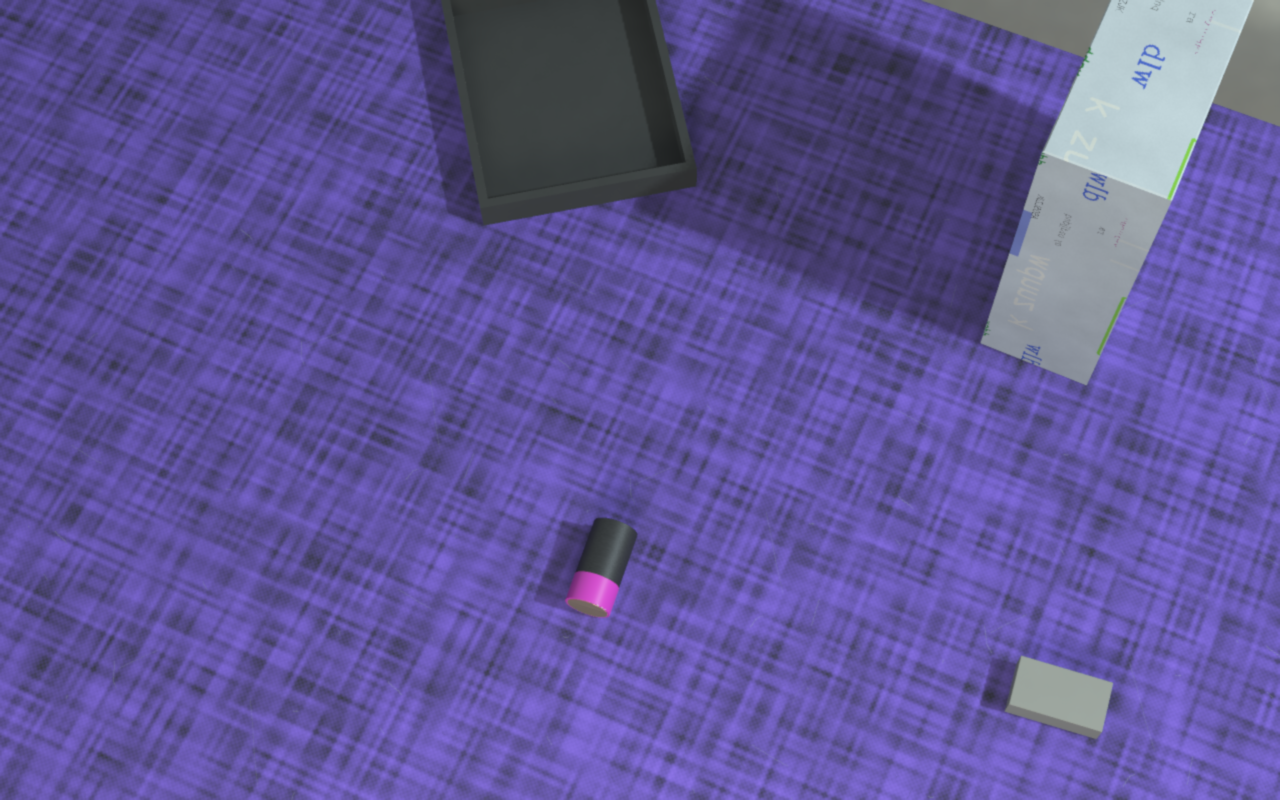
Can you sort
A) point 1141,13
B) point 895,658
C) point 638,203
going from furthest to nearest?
point 638,203 → point 895,658 → point 1141,13

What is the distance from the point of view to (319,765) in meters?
1.02

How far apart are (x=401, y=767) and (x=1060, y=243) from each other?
0.45m

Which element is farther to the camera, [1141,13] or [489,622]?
[489,622]

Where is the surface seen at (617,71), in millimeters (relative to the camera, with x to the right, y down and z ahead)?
(-14, -209, 1196)

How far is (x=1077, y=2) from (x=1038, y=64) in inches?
6.54

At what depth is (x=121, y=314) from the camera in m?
1.14

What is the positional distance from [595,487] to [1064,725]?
292 mm

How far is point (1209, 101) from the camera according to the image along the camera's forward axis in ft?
3.04

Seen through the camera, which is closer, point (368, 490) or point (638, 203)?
point (368, 490)

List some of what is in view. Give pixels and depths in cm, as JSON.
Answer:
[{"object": "block", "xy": [1059, 697], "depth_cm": 101.0}, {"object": "box", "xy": [1109, 177], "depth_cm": 91.2}]

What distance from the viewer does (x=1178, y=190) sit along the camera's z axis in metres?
1.15

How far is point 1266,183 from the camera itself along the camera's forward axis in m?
1.15

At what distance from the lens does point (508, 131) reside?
117.9cm

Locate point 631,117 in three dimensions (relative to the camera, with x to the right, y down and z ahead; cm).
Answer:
(-0.5, -17.7, 118.1)

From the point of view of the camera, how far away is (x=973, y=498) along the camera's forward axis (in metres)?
1.07

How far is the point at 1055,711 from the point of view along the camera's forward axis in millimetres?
1007

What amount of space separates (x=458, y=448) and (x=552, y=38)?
28.7 centimetres
